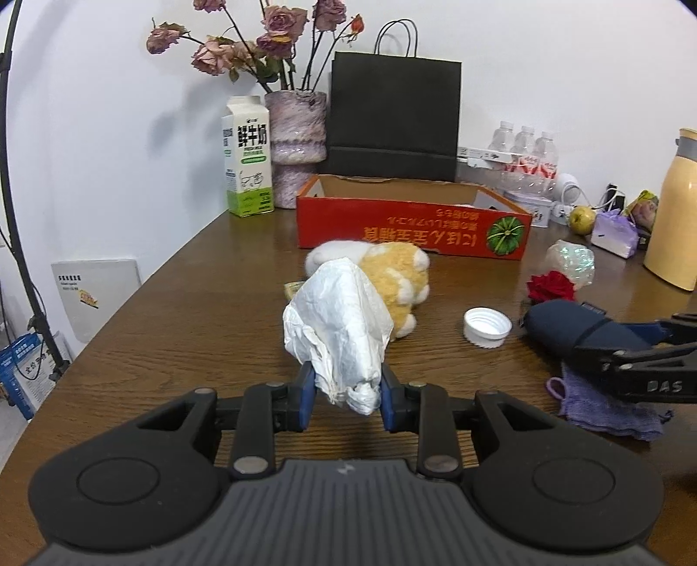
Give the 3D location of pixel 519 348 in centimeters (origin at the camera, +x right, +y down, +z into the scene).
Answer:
(14.7, 4.9, 24.6)

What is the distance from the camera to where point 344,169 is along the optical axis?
0.601 meters

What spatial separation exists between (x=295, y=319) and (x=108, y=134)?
893 mm

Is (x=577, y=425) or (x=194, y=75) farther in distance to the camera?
(x=194, y=75)

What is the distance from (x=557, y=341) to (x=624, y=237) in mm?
509

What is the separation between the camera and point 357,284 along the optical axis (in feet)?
0.501

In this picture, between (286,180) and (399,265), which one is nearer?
(399,265)

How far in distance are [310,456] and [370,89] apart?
60.7cm

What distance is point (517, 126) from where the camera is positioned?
64.5 centimetres

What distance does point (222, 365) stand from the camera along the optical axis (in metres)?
0.224

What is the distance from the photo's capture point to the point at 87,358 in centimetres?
20.9

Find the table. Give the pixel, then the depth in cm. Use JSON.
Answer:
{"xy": [183, 313], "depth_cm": 28.2}

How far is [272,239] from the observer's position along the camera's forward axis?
1.548ft

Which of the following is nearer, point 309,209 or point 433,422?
point 433,422

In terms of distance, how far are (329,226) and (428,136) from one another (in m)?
0.320

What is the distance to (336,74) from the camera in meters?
0.520

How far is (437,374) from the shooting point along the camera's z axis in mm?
222

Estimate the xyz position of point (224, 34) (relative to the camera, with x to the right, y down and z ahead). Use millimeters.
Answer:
(-285, -595, 540)
